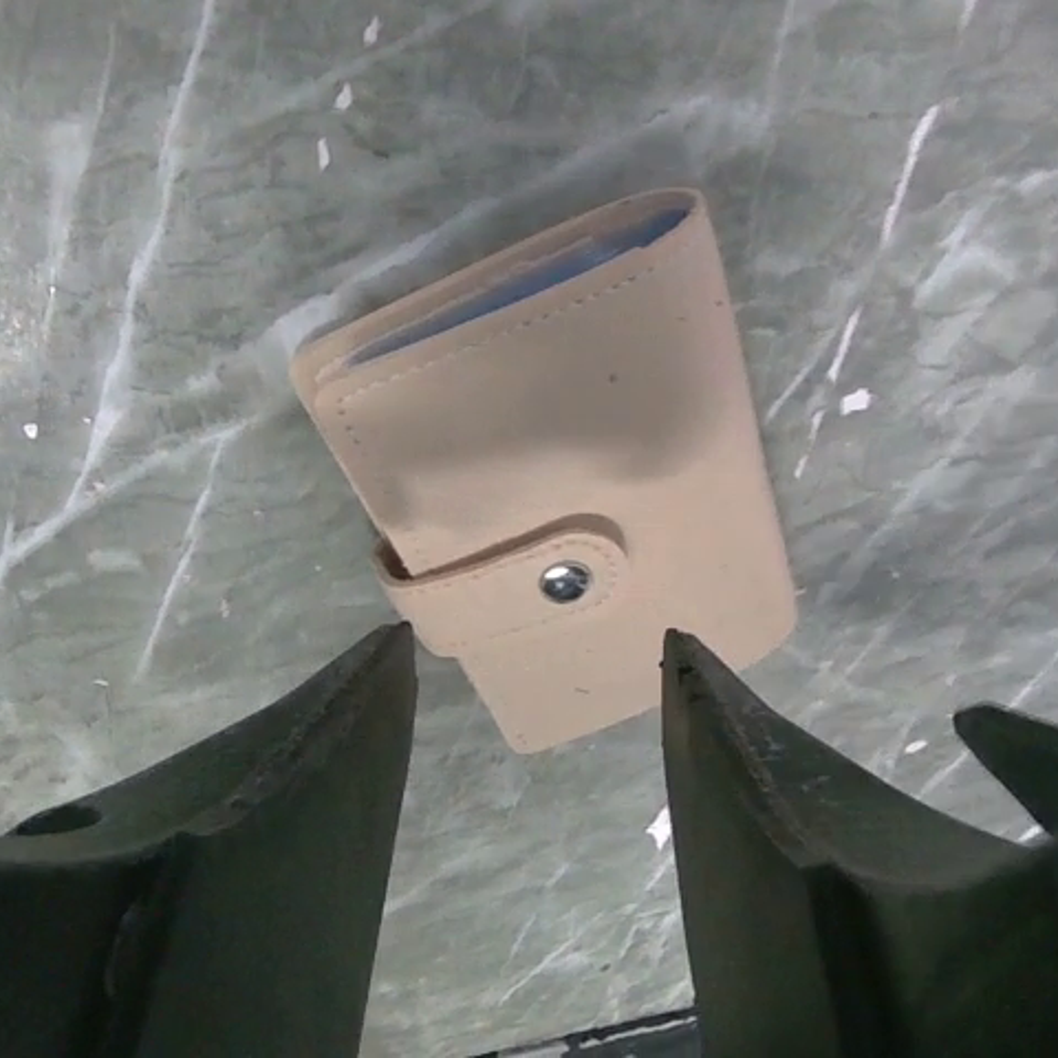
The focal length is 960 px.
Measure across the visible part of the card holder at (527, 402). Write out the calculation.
Real size: about 7.7 cm
Opposite edges: (377, 567), (750, 402)
Size in pixels = sqrt((750 - 377)^2 + (567 - 402)^2) = 408 px
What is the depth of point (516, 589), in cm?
18.0
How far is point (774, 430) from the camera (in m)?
0.212
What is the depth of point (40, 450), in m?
0.161
